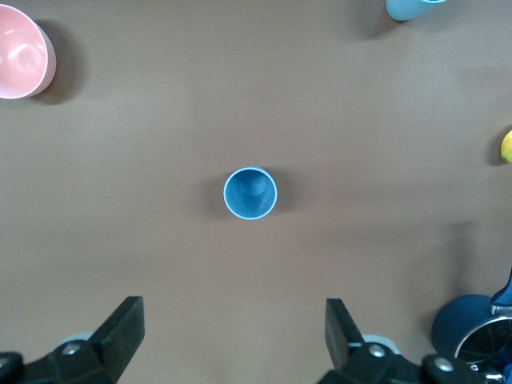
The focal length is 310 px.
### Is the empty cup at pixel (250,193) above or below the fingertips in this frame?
above

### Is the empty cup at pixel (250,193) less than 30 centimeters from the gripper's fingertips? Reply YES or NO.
NO

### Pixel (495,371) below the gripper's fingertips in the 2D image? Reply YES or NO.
YES

